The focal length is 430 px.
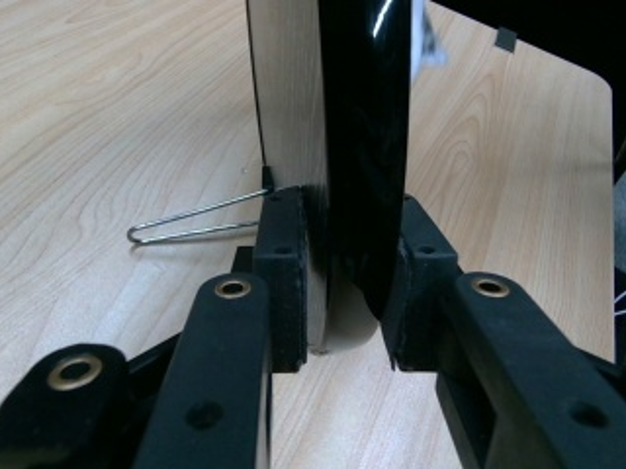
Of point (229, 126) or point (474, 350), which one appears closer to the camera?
point (474, 350)

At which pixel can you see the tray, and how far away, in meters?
(362, 147), 0.072 meters

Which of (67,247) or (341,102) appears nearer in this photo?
(341,102)

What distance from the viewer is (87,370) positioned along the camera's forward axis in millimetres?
61

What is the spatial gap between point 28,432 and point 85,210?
19.0cm

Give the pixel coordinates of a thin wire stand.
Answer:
(198,212)

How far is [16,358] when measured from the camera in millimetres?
169

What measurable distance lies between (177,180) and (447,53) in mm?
296

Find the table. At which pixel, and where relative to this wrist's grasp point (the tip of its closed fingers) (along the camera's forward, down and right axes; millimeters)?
[40,147], offset (126, -44, -156)

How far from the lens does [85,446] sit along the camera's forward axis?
0.049 m

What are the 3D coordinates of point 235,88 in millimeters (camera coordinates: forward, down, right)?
(302, -104, -55)

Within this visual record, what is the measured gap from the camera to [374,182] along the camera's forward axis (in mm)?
74

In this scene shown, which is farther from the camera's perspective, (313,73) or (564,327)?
(564,327)

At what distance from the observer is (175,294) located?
0.201 metres

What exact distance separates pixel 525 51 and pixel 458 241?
0.978ft

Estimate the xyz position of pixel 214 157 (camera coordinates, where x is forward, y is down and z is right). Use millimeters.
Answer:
(258, -47, -60)

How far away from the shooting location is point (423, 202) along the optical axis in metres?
0.275

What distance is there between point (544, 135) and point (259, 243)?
0.347 meters

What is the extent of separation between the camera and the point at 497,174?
309mm

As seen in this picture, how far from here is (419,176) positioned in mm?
289
